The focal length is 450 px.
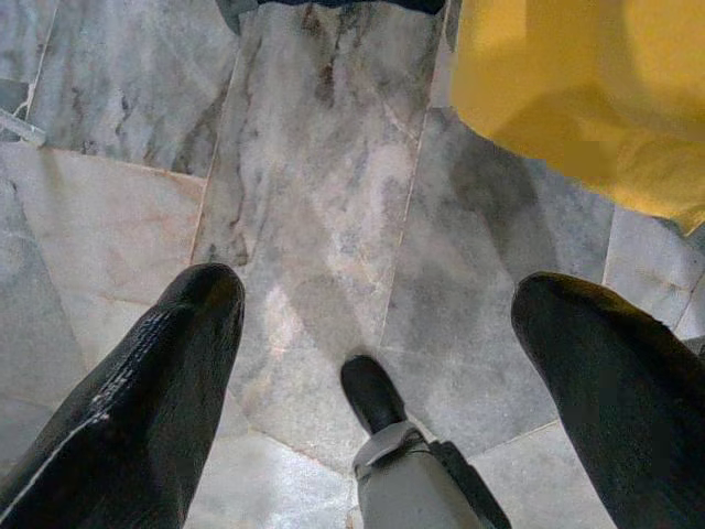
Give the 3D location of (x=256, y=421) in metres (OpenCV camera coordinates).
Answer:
(-0.149, 0.234, 0.664)

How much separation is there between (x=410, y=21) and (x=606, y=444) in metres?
0.738

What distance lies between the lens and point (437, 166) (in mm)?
675

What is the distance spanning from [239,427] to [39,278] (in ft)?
1.265

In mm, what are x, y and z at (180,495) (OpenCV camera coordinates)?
(-28, 37, 71)

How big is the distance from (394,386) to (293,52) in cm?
53.4

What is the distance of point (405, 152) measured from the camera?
677 millimetres

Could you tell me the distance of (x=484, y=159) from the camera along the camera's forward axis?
2.211 ft

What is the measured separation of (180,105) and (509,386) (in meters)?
0.660

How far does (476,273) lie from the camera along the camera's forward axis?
26.24 inches

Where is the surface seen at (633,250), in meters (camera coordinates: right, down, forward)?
(0.418, -0.021, 0.667)

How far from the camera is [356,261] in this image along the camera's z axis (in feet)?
2.204

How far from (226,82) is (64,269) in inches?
15.06

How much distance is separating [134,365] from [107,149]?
29.42 inches

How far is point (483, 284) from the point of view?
2.184ft

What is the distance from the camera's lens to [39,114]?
697 mm

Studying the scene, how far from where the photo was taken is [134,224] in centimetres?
68.4

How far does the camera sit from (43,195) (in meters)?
0.690
